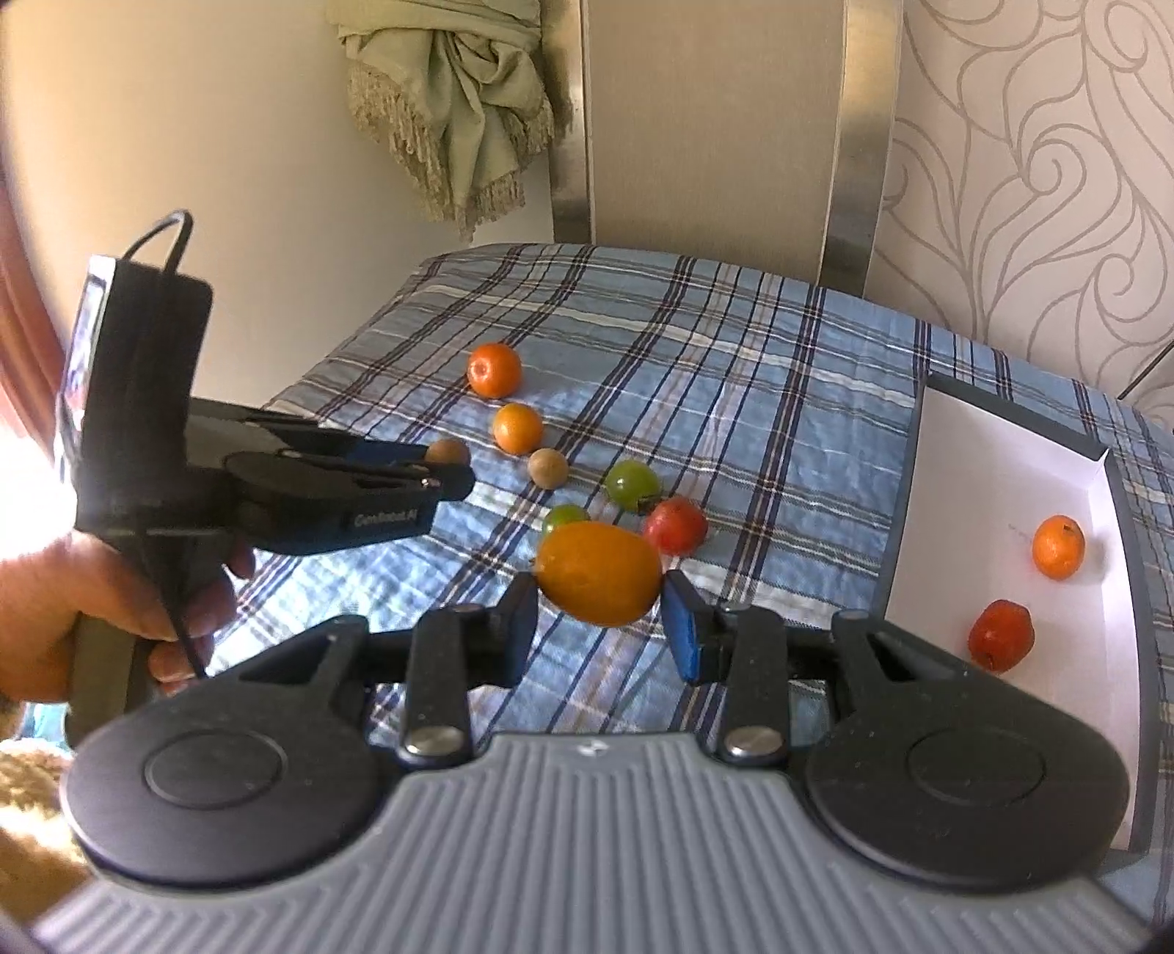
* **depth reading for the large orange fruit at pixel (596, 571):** 13 centimetres
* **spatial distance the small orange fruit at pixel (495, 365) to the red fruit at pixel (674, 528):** 18 centimetres
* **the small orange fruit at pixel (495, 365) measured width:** 4 centimetres
